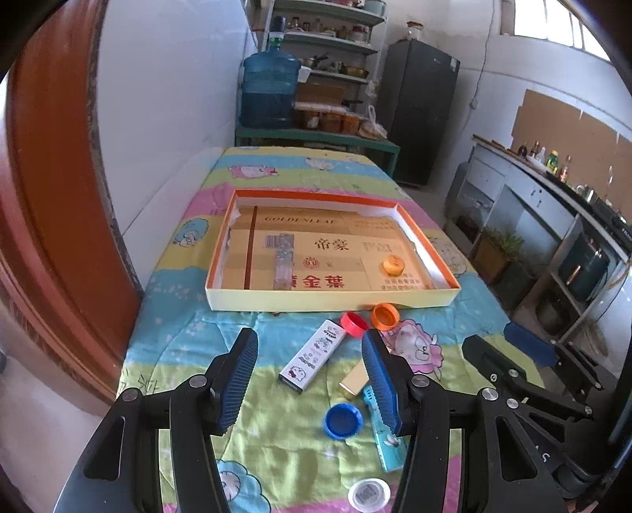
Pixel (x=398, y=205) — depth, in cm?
Approx. 43.1 centimeters.

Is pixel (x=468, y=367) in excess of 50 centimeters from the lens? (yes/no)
No.

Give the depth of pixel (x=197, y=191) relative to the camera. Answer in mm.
Approx. 450 millimeters.

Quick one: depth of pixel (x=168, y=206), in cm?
Approx. 30.7 centimeters.

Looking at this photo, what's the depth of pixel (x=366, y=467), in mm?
Approx. 143 millimeters.

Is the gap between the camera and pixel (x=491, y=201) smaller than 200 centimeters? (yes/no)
Yes.

